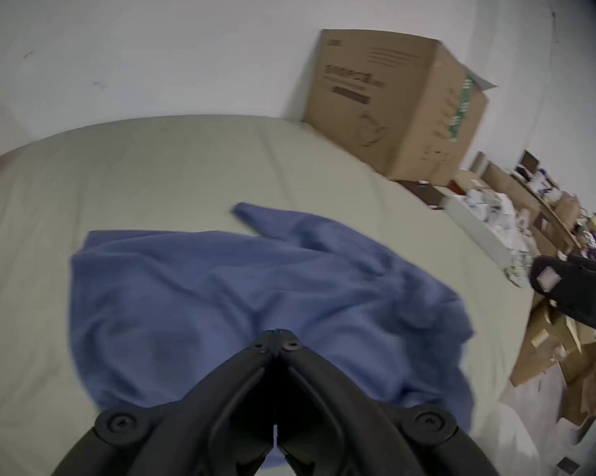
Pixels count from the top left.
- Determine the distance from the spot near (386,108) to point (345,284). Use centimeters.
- Somewhere around 64.4 cm.
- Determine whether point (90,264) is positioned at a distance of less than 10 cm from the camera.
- no
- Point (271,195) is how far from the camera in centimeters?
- 41.3 cm or so.
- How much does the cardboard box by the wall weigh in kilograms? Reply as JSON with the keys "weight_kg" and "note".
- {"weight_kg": null, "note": "The photo can't show how much the box weighs."}
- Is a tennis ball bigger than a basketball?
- No, a tennis ball is much smaller than a basketball.
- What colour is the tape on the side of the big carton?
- The tape on the carton is green.
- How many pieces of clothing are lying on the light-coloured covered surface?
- Just one
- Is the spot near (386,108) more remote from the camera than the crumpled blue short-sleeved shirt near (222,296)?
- yes
